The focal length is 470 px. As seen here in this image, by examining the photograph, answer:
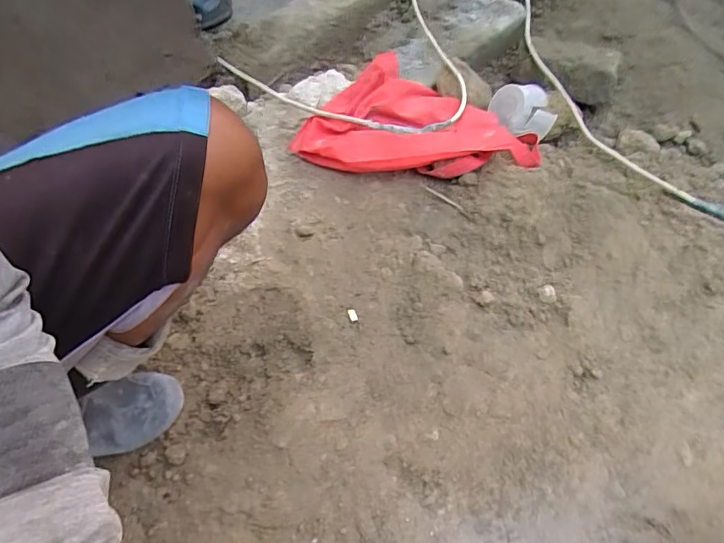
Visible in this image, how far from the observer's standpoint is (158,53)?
2.588ft

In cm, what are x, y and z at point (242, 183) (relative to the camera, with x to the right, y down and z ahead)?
(-9.8, -7.2, 38.9)

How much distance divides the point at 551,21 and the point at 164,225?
1021 millimetres

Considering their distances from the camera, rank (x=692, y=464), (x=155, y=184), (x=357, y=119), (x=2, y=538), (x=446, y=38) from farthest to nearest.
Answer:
(x=446, y=38) > (x=357, y=119) > (x=692, y=464) > (x=155, y=184) > (x=2, y=538)

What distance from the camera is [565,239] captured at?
750 millimetres

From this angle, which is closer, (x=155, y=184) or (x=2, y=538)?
(x=2, y=538)

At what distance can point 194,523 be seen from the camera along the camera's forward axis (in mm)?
555

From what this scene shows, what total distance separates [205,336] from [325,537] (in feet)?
1.03

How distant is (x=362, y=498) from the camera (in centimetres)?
55.6

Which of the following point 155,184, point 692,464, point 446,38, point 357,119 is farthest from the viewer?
point 446,38

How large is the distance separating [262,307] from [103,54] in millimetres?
471

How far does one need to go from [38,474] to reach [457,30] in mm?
1045

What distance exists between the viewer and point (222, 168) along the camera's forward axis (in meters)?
0.36

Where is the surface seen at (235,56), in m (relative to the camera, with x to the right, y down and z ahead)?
(-0.251, -0.427, 0.938)

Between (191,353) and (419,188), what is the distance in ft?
1.44

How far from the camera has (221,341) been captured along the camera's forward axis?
674mm

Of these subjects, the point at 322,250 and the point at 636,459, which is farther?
the point at 322,250

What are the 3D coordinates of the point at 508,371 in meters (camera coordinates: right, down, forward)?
(0.191, 0.130, 0.615)

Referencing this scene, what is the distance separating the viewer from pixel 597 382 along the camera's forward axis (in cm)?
60.2

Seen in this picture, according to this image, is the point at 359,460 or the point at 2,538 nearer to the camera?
the point at 2,538

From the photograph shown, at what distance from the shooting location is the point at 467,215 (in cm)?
75.0

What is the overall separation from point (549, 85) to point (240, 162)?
2.528ft

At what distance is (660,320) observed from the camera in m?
0.64
